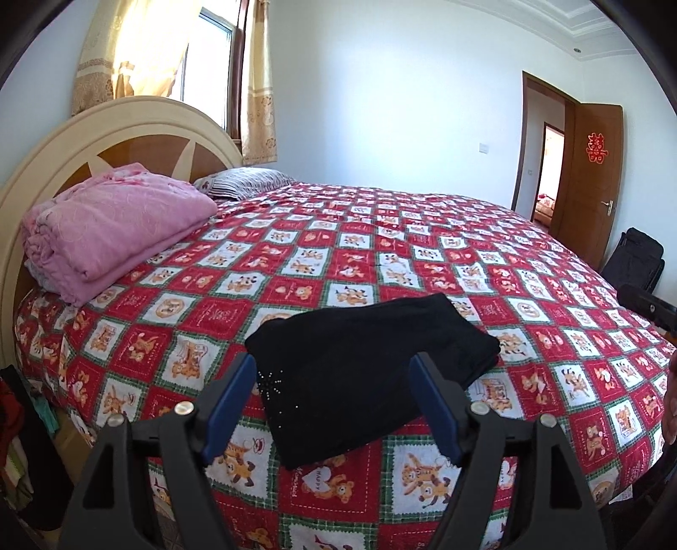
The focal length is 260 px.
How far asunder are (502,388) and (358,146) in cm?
232.0

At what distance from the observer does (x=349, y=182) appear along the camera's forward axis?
2272 mm

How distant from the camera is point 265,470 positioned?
7.69 inches

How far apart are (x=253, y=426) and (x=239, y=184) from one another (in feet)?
3.661

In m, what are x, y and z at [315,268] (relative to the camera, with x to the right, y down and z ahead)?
(-0.029, -0.041, 0.512)

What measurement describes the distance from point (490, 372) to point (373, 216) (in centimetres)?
69.2

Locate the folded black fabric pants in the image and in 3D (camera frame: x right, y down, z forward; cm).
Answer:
[368,372], at (4.1, 9.0, 26.7)

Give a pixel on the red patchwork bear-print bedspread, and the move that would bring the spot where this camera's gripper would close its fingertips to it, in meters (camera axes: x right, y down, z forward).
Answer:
[381,254], offset (0.117, -0.114, 0.456)

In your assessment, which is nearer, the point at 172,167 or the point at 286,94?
the point at 172,167

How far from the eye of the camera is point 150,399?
0.238m

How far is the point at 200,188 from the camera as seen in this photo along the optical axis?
1093mm

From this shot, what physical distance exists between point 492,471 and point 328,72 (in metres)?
2.631

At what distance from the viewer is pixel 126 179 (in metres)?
0.505

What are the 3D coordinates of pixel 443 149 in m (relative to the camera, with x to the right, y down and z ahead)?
(1.036, -1.280, 1.975)

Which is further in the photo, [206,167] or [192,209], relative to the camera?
[206,167]

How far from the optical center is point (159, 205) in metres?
0.526

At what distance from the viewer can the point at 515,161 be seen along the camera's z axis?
1849mm

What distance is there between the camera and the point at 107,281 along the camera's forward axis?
39.3 cm

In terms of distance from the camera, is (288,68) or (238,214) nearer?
(238,214)
